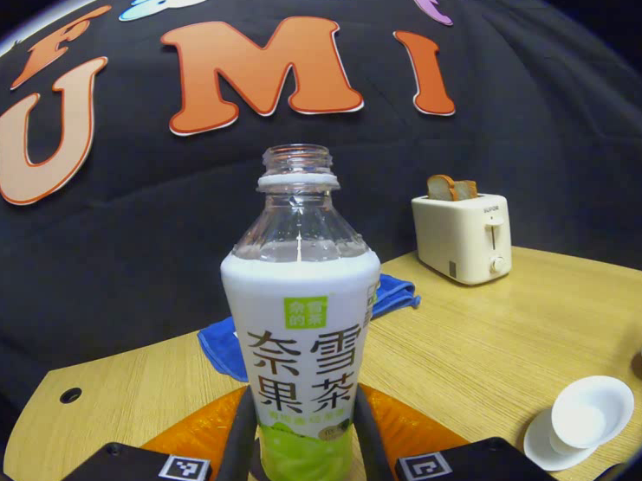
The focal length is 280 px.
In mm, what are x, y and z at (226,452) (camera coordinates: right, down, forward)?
(-32, 84, 64)

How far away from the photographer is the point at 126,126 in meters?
0.289

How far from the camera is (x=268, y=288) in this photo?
0.074 m

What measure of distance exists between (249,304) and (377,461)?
7.8 cm

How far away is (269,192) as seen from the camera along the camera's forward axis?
8.7 cm

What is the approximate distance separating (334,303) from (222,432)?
0.251ft

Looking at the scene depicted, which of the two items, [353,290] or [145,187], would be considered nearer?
[353,290]

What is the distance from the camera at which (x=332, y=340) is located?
80mm

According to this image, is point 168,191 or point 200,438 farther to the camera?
point 168,191

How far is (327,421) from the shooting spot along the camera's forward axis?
0.089 meters

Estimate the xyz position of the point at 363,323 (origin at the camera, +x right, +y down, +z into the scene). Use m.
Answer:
(0.015, 0.032, 0.089)

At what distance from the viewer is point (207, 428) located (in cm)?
7.8

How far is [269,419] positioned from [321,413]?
2.5cm

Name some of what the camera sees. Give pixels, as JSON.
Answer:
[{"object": "uncapped water bottle", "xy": [301, 333]}]

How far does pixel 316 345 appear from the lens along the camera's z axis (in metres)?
0.079

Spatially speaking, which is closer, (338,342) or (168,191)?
(338,342)

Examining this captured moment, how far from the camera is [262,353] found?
3.22 inches
